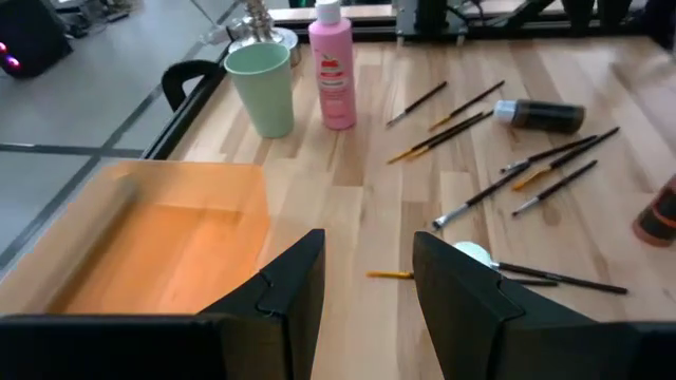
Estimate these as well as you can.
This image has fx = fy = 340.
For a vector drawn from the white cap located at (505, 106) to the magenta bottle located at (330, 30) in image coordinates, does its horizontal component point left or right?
left
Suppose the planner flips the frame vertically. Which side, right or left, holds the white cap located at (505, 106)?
right
